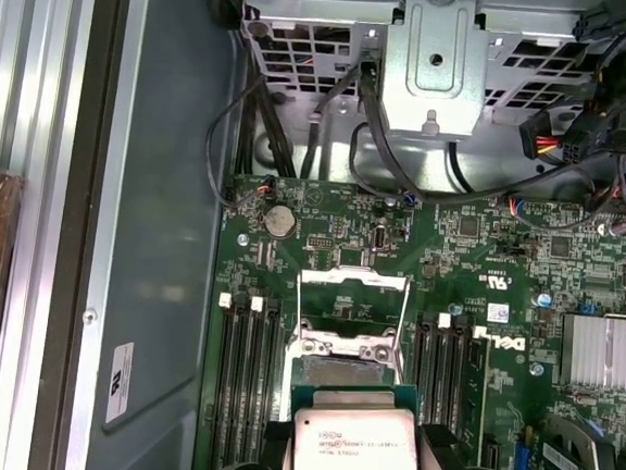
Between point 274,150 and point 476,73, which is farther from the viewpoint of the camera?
point 274,150

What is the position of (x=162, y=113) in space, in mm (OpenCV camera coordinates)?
(-64, -52, 183)

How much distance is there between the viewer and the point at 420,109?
0.206 meters

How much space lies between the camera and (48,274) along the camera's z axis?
0.318 m

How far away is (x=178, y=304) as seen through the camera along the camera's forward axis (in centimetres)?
23.2

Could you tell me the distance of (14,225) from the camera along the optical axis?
0.320 meters

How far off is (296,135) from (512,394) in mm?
224

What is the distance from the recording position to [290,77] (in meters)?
0.282

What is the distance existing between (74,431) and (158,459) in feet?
0.367

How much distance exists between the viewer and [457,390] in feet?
0.875

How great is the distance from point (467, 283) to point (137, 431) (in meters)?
0.207

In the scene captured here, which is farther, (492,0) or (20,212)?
(20,212)

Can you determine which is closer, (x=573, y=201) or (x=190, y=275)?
(x=190, y=275)

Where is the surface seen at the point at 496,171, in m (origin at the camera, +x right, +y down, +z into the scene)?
(0.125, -0.043, 0.296)

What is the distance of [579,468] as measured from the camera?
20.3 cm

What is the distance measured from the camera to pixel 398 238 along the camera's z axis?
281mm

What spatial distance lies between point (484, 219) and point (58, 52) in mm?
344
